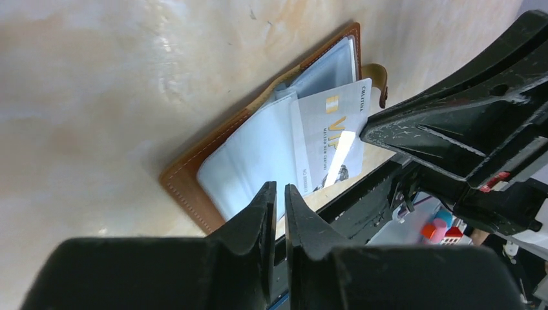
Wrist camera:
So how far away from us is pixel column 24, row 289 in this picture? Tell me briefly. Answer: The camera sees pixel column 24, row 289 at a depth of 11.5 cm.
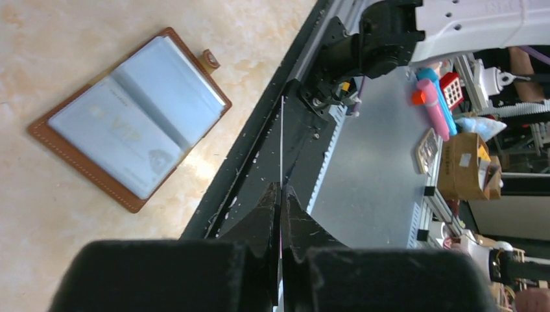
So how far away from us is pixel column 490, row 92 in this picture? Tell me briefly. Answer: The camera sees pixel column 490, row 92 at a depth of 116.9 cm.
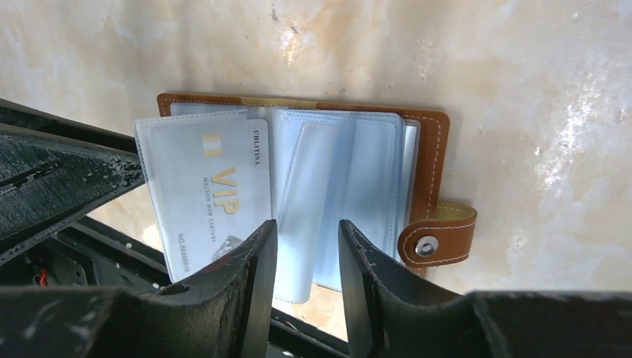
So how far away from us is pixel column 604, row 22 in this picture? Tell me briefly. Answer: The camera sees pixel column 604, row 22 at a depth of 10.4 cm.
